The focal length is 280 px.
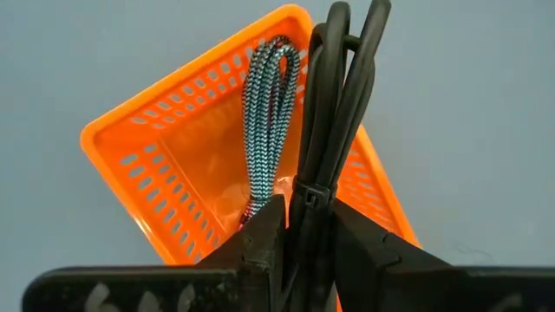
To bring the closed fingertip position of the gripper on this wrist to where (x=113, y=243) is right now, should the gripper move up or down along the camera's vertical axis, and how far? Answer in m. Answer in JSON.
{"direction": "down", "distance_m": 0.035}

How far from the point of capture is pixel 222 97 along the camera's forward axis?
0.554 feet

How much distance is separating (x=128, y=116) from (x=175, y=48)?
61 millimetres

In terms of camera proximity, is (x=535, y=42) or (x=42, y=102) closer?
(x=42, y=102)

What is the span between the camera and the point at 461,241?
206 mm

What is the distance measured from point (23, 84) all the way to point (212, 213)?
0.13 meters

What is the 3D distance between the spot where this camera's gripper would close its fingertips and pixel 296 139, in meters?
0.07

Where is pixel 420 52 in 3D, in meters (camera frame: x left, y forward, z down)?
(-0.090, 0.179, -0.069)

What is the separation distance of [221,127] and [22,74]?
4.43 inches

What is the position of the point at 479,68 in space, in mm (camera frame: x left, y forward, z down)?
(-133, 185, -61)

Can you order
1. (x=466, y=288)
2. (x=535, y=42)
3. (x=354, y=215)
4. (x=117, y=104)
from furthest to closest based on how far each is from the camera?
(x=535, y=42) > (x=117, y=104) > (x=354, y=215) > (x=466, y=288)

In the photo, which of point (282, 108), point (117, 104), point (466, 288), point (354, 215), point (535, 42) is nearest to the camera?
point (466, 288)

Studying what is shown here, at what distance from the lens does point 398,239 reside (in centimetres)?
7.0

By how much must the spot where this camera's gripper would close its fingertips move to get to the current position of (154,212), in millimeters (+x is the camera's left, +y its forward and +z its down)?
(72, 30, 8)

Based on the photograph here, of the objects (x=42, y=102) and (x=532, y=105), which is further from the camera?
(x=532, y=105)

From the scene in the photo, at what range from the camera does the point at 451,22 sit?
0.18 m

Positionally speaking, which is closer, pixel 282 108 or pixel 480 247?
pixel 282 108

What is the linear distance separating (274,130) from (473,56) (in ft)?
0.48

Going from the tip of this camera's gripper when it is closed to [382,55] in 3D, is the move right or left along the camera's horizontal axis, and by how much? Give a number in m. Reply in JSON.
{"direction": "right", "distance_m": 0.055}

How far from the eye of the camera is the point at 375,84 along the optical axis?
7.05 inches

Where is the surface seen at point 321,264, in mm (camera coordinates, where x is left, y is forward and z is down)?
(-12, 84, 32)

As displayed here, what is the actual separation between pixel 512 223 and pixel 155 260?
0.851ft

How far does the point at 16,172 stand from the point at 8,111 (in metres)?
0.04

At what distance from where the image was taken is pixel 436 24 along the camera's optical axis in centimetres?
17.7

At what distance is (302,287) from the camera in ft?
0.28

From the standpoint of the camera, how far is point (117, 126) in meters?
0.12

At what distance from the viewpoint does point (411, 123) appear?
0.611 feet
